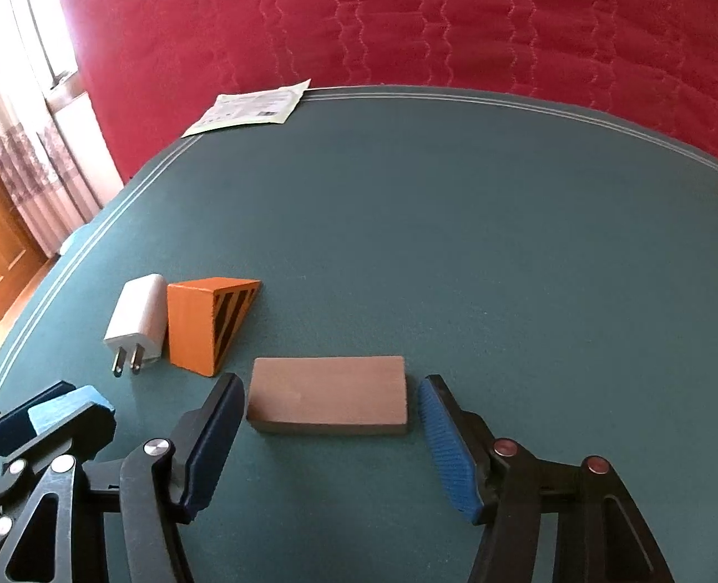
Input: Tell me which of the flat brown block seen at (328, 402) and the surface at (187, 449) sits nearer to the lens.
Output: The surface at (187, 449).
Input: From this vantage point, how far off is the charger seen at (137, 322) (inches)?
Output: 5.5 in.
Input: Give an estimate of the distance between the surface at (524, 346) and the charger seen at (137, 322). In inches, please.
Output: 7.0 in.
Input: Check whether the distance from the camera to the surface at (234, 344) exceeds 9 in.
Output: No.
Input: How far away does the surface at (449, 269) sit from the point where this was shot (inches)?
Output: 6.5 in.
Input: The surface at (524, 346) — depth (inches)?
Output: 5.3 in.
